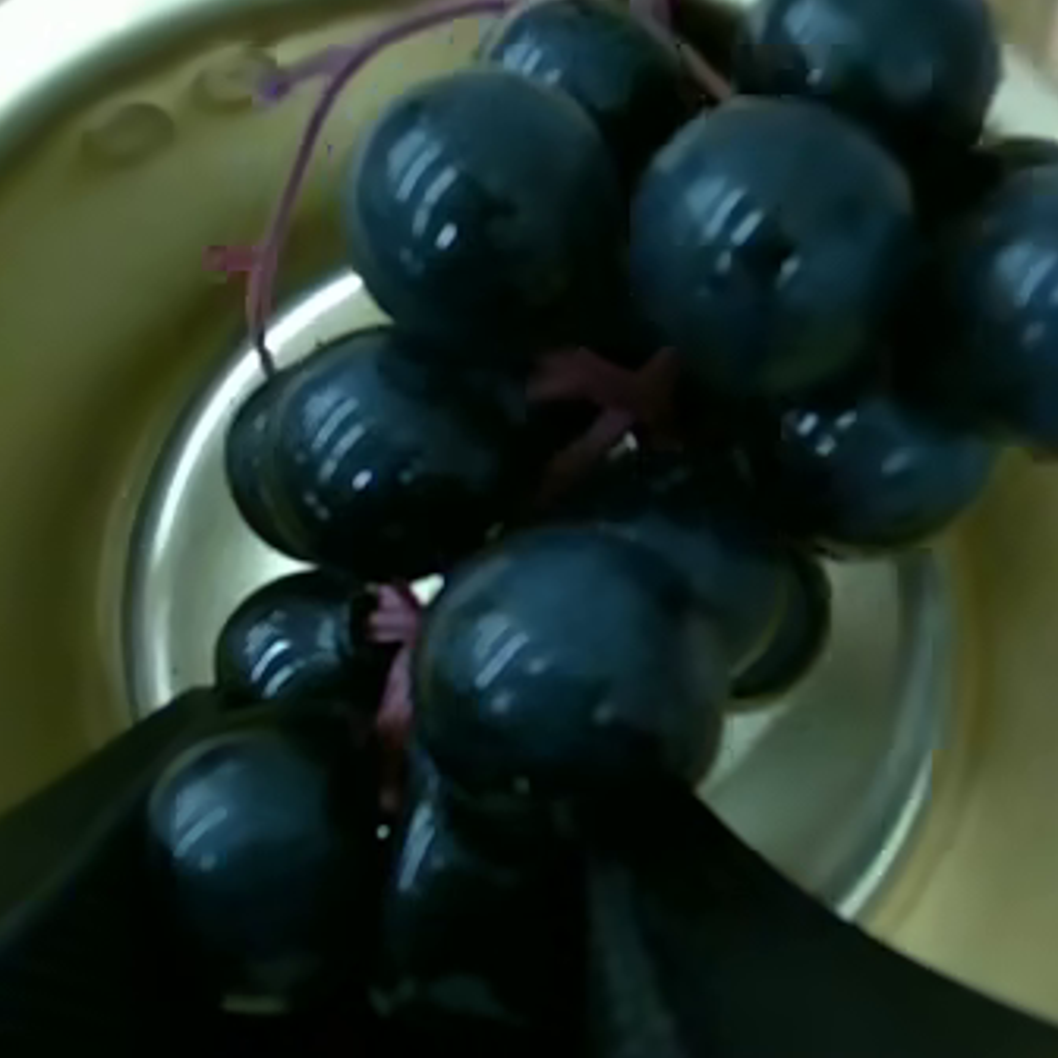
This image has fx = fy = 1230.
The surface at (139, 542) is 0.00 m above the table.
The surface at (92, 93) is 0.06 m above the table.
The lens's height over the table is 0.18 m.
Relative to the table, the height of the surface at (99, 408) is 0.02 m.
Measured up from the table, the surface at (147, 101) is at 0.06 m.
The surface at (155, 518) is 0.00 m above the table.
